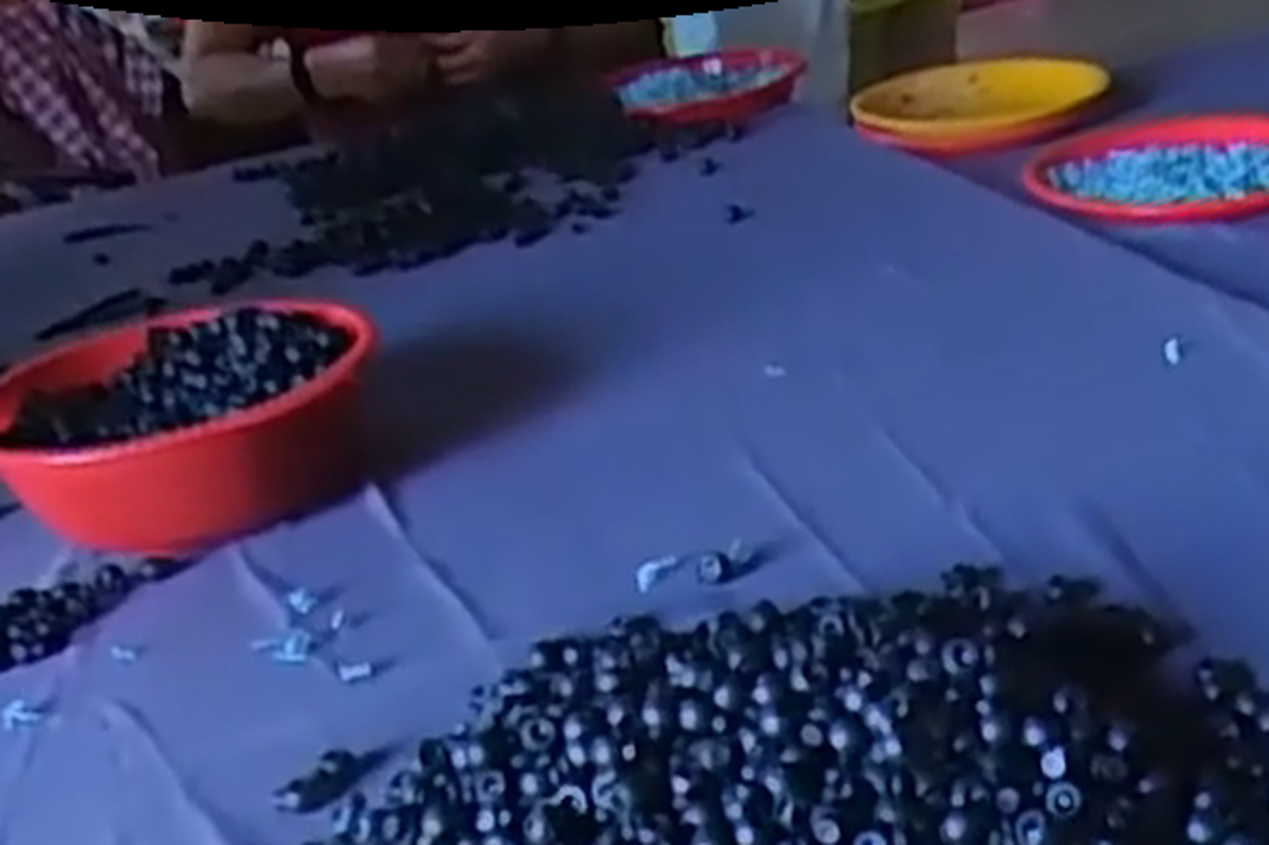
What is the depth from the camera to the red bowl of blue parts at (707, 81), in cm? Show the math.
Edge pixels: (614, 93), (805, 68)
Real size across the line of sight ≈ 20.5 cm
Size in pixels = √((805 − 614)² + (93 − 68)²) = 193 px
Focal length ≈ 1670 px
Distance from the camera = focal length × real size / size in pixels = 1670 × 20.5 / 193 = 177.4 cm
